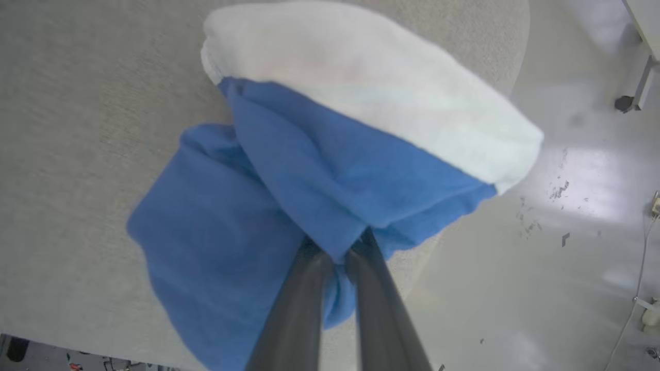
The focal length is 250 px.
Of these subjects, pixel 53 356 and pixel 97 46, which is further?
pixel 53 356

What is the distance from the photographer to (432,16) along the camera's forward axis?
0.640 feet

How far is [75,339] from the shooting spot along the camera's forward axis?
6.34 inches

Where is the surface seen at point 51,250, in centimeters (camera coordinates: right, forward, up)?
(-16.6, 14.3, -4.0)

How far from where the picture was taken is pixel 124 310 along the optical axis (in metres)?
0.166

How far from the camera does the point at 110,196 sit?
0.146 meters

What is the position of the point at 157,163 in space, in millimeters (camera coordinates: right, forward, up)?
(-103, 151, 12)

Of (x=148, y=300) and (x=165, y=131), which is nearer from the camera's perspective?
(x=165, y=131)

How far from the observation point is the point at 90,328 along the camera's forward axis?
162mm

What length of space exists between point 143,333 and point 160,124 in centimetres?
14.7

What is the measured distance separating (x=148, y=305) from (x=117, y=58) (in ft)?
0.509

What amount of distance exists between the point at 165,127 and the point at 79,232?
3.21 inches

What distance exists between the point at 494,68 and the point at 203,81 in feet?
0.821

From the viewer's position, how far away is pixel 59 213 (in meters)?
0.140

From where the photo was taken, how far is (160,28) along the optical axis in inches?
5.37

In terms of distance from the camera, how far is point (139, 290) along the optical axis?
165 millimetres

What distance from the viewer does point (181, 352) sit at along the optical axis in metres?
0.187

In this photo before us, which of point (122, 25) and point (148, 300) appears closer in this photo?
point (122, 25)

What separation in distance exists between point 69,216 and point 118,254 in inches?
1.36

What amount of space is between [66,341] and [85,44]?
0.189 m

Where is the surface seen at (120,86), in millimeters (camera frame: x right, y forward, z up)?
(-115, 136, 53)
